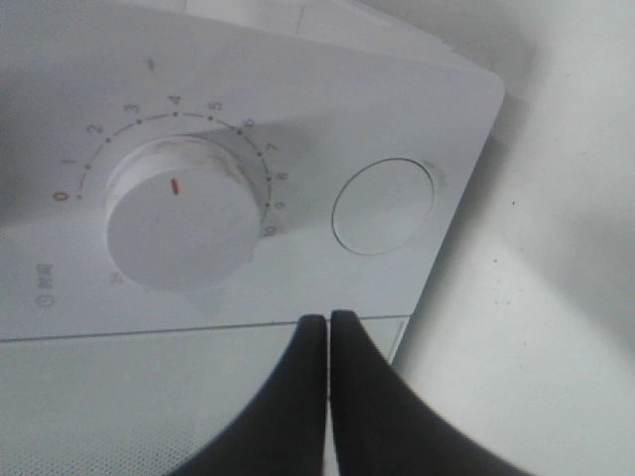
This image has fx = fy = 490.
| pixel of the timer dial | x=180, y=212 |
